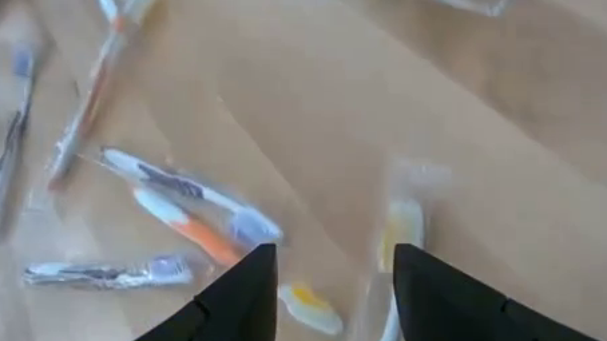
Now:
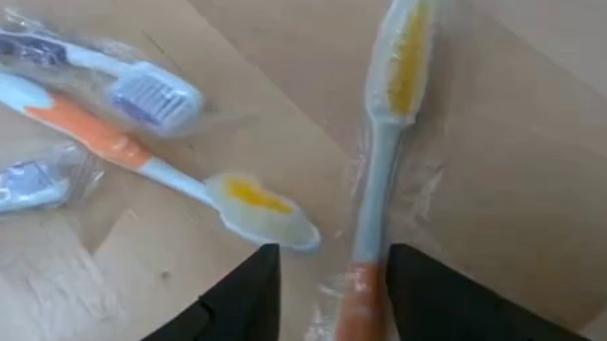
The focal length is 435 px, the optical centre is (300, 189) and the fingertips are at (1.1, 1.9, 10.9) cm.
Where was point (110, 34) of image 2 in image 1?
[232, 185]
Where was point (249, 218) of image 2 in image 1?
[303, 310]
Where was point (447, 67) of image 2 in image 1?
[437, 239]
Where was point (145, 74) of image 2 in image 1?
[252, 214]
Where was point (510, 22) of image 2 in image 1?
[461, 221]
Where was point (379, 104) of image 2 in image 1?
[383, 254]
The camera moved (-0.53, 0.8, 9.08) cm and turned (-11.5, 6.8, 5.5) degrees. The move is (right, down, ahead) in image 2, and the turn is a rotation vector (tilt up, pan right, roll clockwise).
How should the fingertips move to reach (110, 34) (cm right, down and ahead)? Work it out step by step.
In image 1: (232, 185)
Lens distortion: small
Corrected for the turn = (232, 185) rotated by (11.5, -6.8, -5.5) degrees = (171, 105)
Disparity in y = 105 − 34 = 71 px
Pixels from centre = 105 − 189 = -84 px
Depth = (focal length × move down − pixels from centre × move ahead) / disparity = (435 × 0.8 − (-84) × 9.08) / 71 = (348 − (-762.72)) / 71 = 1110.72 / 71 = 15.6 cm
Right of the camera = (x − centre x) × depth / focal length = (110 − 300) × 15.6 / 435 = -6.8 cm
Down from the camera = (y − centre y) × depth / focal length = (34 − 189) × 15.6 / 435 = -5.6 cm
From the fingertips = (right, down, depth) − fingertips = (-6.8, -5.6, 15.6) − (1.1, 1.9, 10.9) = (-7.9, -7.5, 4.7) cm
Between the fingers? no
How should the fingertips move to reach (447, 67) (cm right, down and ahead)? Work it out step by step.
In image 1: (437, 239)
Lens distortion: small
Corrected for the turn = (437, 239) rotated by (11.5, -6.8, -5.5) degrees = (382, 141)
Disparity in y = 141 − 67 = 74 px
Pixels from centre = 141 − 189 = -48 px
Depth = (focal length × move down − pixels from centre × move ahead) / disparity = (435 × 0.8 − (-48) × 9.08) / 74 = (348 − (-435.84)) / 74 = 783.84 / 74 = 10.6 cm
Right of the camera = (x − centre x) × depth / focal length = (447 − 300) × 10.6 / 435 = 3.6 cm
Down from the camera = (y − centre y) × depth / focal length = (67 − 189) × 10.6 / 435 = -3.0 cm
From the fingertips = (right, down, depth) − fingertips = (3.6, -3.0, 10.6) − (1.1, 1.9, 10.9) = (2.5, -4.9, -0.3) cm
Between the fingers? no
